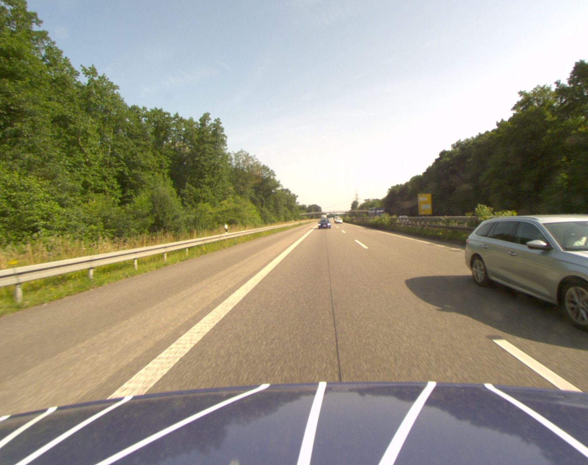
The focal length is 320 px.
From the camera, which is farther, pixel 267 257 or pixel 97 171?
pixel 97 171

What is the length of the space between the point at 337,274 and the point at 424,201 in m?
68.2

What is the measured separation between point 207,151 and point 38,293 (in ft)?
225

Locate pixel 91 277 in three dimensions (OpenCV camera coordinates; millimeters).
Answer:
(-4978, 1095, 8623)

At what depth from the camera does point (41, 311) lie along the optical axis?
6986mm

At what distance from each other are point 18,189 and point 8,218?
1657mm

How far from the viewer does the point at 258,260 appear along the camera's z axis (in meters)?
13.5

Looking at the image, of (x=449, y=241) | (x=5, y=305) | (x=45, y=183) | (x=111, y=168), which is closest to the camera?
(x=5, y=305)

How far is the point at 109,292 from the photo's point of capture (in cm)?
852

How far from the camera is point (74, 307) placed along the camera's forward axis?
7242 millimetres

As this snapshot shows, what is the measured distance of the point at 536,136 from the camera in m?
51.4

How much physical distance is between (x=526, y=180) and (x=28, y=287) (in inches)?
2518

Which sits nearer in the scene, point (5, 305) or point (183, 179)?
point (5, 305)

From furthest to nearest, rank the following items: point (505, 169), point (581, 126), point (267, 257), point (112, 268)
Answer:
point (505, 169) → point (581, 126) → point (267, 257) → point (112, 268)

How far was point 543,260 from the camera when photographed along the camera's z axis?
566cm

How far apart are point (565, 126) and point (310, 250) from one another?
5298cm

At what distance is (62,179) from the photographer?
941 inches

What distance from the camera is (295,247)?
1864 centimetres

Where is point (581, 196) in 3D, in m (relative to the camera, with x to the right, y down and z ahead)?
(37.30, -4.64, 38.31)

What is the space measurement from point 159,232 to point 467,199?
69.5 metres

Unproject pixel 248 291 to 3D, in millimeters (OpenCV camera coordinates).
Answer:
(-1026, 1387, 7917)

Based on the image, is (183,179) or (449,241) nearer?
(449,241)

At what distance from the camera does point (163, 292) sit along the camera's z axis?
827 cm
